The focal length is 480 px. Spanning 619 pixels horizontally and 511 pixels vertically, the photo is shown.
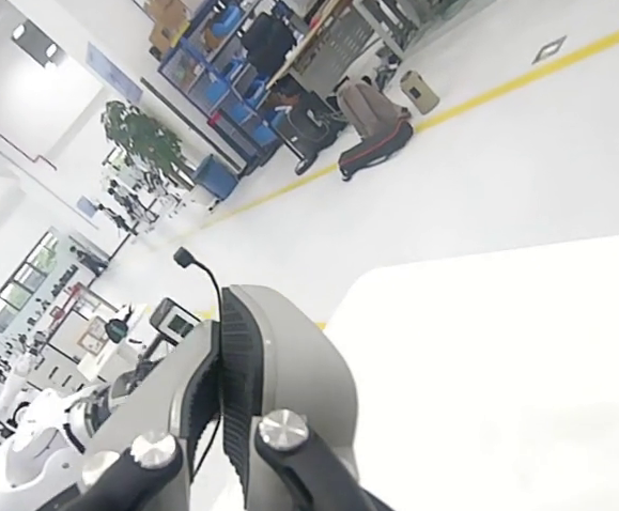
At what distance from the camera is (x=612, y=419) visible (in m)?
0.464

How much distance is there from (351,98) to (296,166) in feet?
4.411

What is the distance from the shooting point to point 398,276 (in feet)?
2.799

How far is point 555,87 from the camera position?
8.035 feet

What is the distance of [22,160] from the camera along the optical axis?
267.65 inches

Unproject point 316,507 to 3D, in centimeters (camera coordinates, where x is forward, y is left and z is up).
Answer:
(7.3, -0.1, -4.1)

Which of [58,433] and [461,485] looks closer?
[58,433]

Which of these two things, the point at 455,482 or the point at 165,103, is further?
the point at 165,103

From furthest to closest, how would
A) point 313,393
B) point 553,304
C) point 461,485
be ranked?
point 553,304, point 461,485, point 313,393

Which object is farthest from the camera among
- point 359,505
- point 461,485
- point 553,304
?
point 553,304

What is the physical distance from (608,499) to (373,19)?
4.480 m

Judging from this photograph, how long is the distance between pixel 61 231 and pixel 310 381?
784.8 cm

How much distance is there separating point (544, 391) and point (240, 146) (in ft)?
17.074

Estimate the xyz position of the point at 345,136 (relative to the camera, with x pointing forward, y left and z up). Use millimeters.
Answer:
(4206, -236, 943)

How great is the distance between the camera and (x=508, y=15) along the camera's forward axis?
336.6cm

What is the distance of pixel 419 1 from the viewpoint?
14.553ft

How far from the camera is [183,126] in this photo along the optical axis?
5.484 meters

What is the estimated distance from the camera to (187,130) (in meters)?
5.490

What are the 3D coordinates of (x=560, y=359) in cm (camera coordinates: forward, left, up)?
(53.9, -24.9, -11.3)

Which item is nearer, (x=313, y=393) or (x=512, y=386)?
(x=313, y=393)

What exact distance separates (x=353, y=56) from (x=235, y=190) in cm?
202.7

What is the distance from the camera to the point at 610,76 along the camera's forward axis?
222.4cm

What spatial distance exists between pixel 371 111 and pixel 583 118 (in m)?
1.418
